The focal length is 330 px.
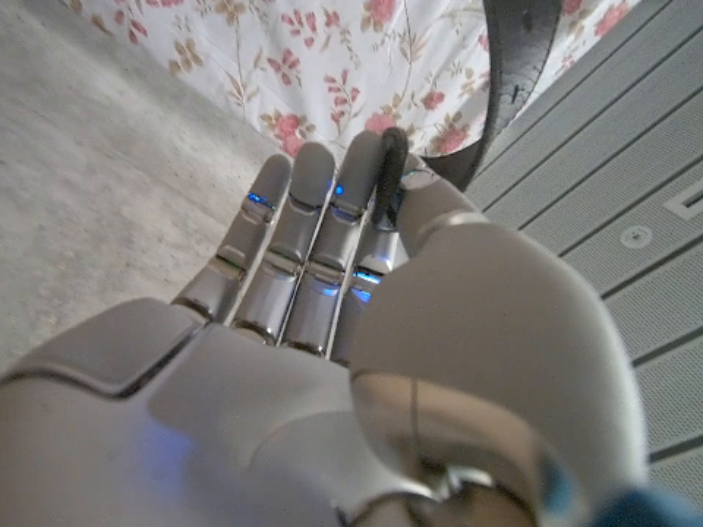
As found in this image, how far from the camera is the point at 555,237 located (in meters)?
1.375

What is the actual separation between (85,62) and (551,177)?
1.621m

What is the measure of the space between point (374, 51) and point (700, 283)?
3.653 feet

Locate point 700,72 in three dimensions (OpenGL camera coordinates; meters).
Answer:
(1.186, 0.603, -1.279)

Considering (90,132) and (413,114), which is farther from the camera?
(413,114)

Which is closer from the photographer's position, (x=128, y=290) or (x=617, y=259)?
(x=128, y=290)

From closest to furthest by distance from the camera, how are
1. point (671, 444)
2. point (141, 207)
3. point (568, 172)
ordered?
point (141, 207)
point (671, 444)
point (568, 172)

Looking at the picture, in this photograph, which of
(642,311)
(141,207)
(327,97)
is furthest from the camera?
(642,311)

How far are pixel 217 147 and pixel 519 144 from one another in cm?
147.7

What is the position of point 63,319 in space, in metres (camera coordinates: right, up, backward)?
(-0.277, -0.050, -0.283)

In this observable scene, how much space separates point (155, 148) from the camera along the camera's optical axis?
1.836 ft

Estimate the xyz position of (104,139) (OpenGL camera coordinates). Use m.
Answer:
(-0.387, 0.179, -0.475)

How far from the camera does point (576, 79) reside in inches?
63.21

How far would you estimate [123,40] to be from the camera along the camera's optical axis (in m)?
0.533

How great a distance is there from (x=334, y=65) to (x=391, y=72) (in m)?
0.118

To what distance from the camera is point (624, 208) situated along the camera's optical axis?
49.49 inches

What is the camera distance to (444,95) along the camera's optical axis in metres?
0.730

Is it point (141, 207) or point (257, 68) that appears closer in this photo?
point (141, 207)

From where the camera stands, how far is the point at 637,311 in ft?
3.637

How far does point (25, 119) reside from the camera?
0.386 metres

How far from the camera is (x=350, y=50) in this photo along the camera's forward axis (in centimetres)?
63.9

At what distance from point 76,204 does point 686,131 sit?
1723mm

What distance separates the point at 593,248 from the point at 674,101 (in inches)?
21.53
